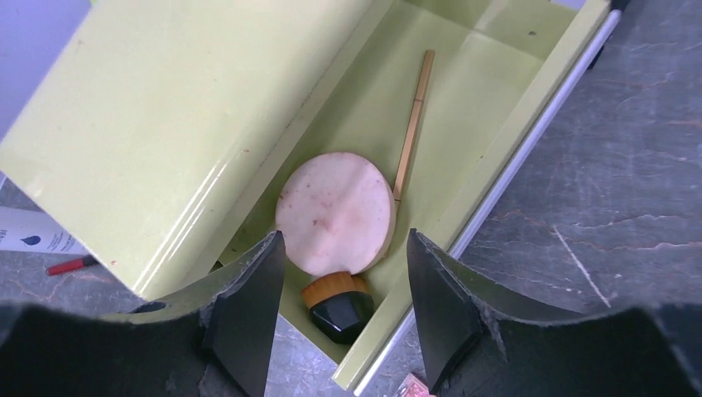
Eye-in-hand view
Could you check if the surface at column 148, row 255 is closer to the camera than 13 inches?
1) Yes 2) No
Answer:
1) Yes
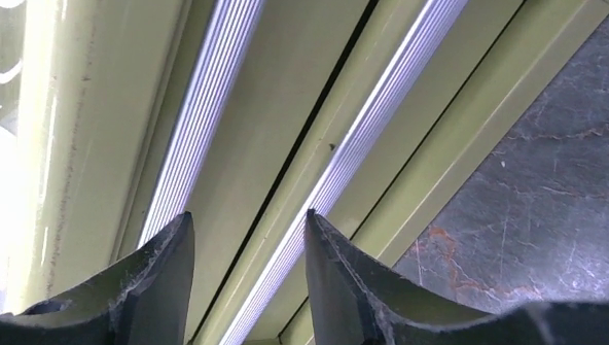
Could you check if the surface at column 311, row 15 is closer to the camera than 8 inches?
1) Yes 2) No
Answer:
1) Yes
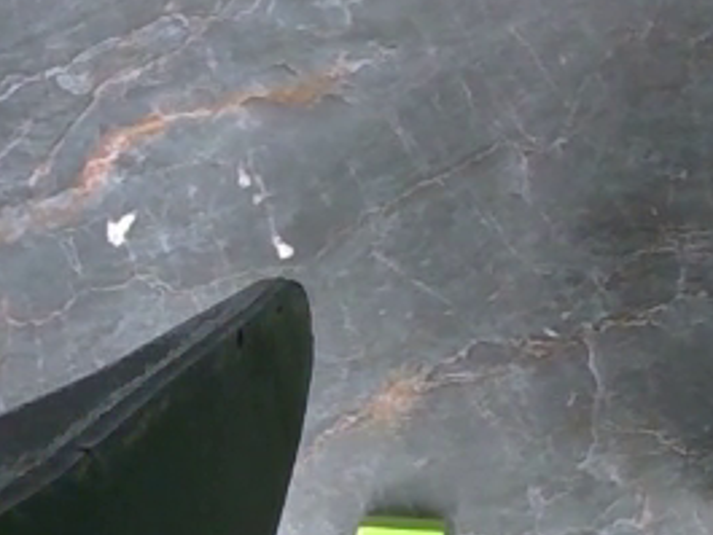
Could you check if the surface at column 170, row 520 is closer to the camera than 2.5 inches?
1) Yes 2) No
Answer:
2) No
